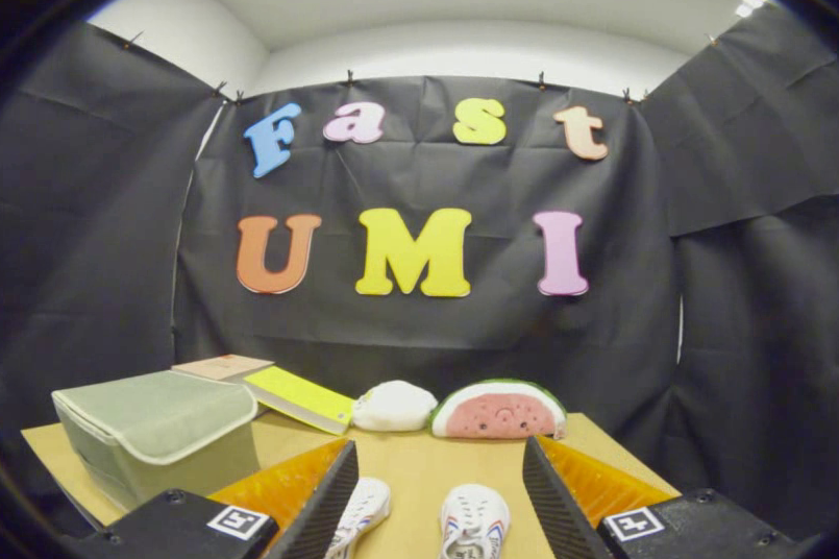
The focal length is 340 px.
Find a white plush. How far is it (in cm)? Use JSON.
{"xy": [393, 406], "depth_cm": 65.5}
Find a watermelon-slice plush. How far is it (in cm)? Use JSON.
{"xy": [499, 412], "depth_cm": 64.8}
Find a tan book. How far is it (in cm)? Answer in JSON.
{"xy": [222, 367], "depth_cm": 67.4}
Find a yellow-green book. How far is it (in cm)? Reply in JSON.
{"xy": [301, 397], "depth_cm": 66.2}
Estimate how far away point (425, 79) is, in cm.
102.0
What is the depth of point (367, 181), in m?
1.002
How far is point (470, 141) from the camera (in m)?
0.998
